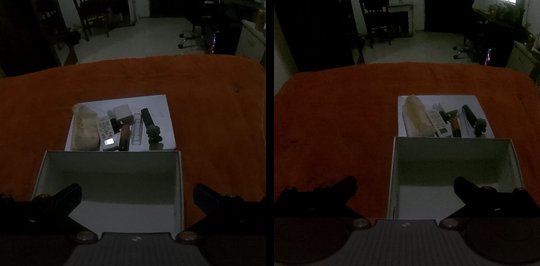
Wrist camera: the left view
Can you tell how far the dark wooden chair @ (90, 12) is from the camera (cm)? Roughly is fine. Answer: about 207 cm
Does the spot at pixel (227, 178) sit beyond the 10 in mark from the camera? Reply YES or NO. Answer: YES
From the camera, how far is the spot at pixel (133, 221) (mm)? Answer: about 439 mm
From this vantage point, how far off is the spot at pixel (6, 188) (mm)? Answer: about 555 mm
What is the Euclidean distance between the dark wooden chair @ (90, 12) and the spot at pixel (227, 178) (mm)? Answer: about 2630 mm
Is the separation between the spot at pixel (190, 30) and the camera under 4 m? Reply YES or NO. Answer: YES
